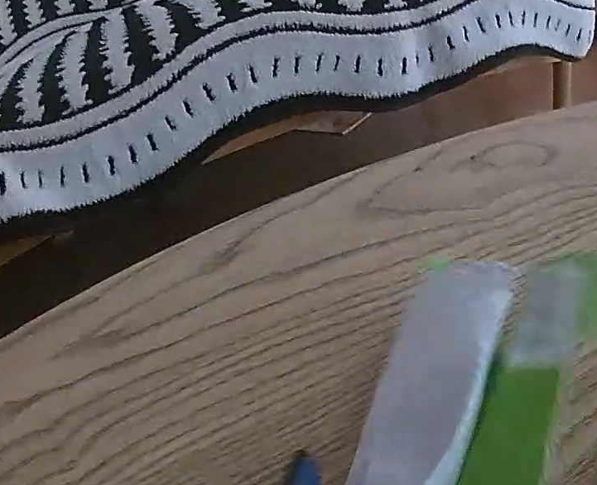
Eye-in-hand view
How far away from the viewer does the surface at 218,4 sit? Round it.

About 26 inches from the camera.

How far away from the viewer does the surface at 204,250 sit? Round it.

About 9 inches from the camera.

How far away from the viewer does the surface at 470,15 sit? Round it.

About 28 inches from the camera.

How far away from the viewer does the surface at 37,348 sit? Round it.

About 9 inches from the camera.

How far away from the viewer does the surface at 461,246 sit? Round it.

About 8 inches from the camera.

How far away from the viewer does the surface at 132,359 sit? Round it.

About 8 inches from the camera.

Roughly how far is the surface at 37,348 from the surface at 218,4 in the actual scene? Round it.

I'd say 23 inches.

